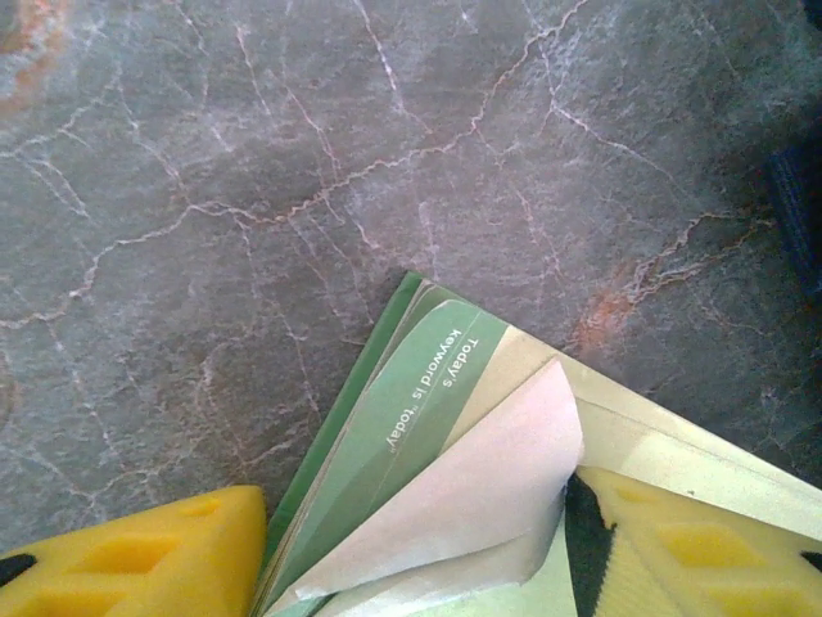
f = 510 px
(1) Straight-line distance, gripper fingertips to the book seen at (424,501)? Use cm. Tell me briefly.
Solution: approx 1.1 centimetres
